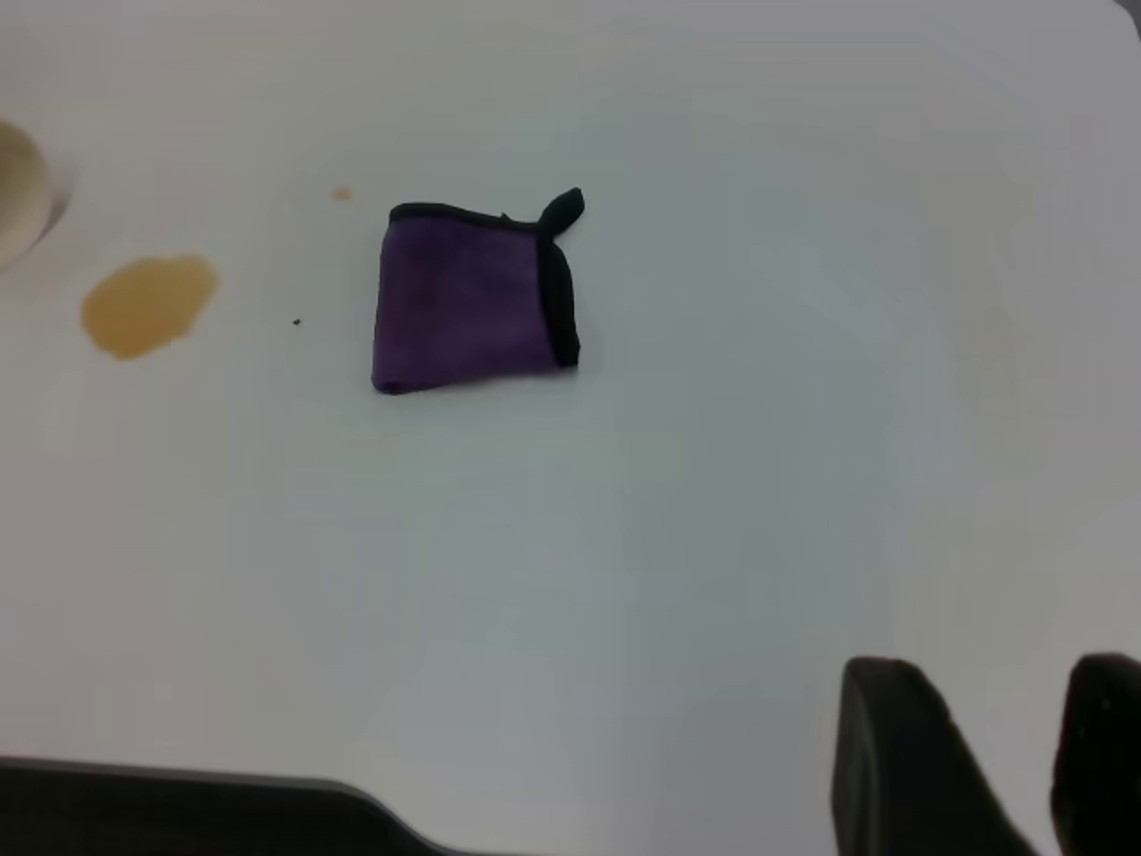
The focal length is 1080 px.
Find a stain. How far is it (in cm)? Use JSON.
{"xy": [147, 304], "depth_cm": 59.0}
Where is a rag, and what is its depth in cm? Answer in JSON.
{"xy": [469, 323], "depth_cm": 56.5}
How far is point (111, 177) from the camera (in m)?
0.638
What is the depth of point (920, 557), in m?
0.512
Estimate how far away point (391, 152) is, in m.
0.649
